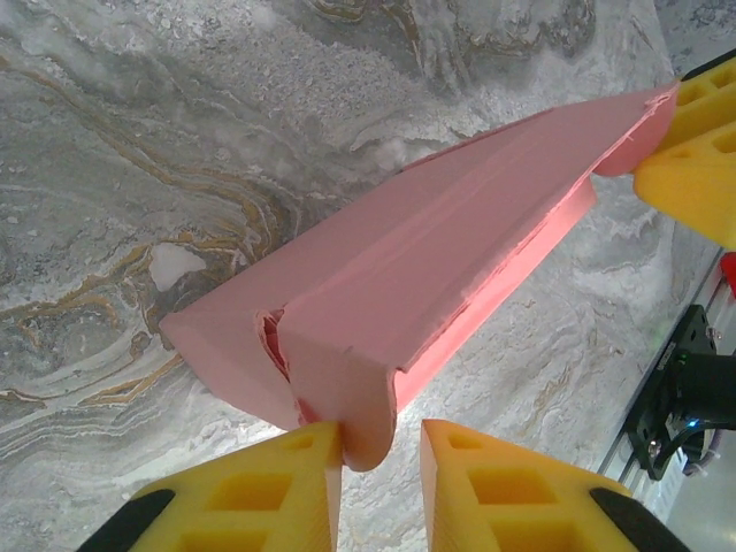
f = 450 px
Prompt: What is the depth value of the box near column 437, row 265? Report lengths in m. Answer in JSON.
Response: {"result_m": 0.098}

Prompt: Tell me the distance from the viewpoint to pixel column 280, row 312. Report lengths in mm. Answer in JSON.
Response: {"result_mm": 103}

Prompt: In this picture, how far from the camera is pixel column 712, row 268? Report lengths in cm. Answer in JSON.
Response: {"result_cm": 54.3}

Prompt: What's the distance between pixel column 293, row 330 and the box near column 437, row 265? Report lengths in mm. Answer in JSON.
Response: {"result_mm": 34}

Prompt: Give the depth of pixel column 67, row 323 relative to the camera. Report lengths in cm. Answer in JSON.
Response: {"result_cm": 16.2}

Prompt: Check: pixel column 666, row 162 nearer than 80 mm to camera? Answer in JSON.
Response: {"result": false}

